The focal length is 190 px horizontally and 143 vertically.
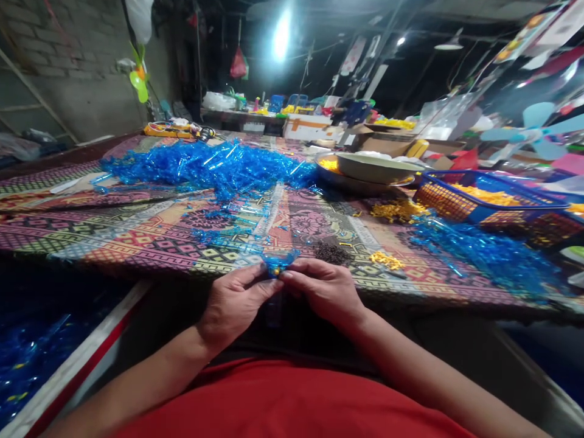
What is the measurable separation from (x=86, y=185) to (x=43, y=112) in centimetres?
211.8

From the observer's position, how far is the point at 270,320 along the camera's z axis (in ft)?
0.819

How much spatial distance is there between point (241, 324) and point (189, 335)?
5.8 cm

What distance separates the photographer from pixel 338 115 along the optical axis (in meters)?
1.141

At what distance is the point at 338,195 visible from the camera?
0.725m

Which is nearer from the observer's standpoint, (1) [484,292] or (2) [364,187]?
(1) [484,292]

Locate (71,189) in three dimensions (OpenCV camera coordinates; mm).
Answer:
(-600, -110, 404)

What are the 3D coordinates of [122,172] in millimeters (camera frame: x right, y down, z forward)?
(-537, -199, 509)

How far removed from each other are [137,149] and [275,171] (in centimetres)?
66.0

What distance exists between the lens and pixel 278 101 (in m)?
2.634

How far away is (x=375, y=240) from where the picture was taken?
539 millimetres

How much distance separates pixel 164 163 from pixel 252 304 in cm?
64.7

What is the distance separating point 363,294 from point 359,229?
23.7 centimetres

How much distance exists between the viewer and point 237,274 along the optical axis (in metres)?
0.228

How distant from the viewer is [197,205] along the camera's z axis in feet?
1.580

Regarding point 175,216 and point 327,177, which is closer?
point 175,216

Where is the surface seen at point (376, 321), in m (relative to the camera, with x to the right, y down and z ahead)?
(0.093, 0.158, 0.253)

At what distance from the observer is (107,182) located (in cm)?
47.2

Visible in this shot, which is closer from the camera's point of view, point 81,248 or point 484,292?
point 81,248

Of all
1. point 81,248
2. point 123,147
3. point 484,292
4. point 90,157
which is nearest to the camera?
point 81,248

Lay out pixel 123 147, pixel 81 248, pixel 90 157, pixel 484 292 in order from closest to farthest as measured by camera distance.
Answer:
pixel 81 248, pixel 484 292, pixel 90 157, pixel 123 147

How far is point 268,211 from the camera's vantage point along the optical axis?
0.533 meters

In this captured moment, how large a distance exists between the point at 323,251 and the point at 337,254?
2.7 centimetres
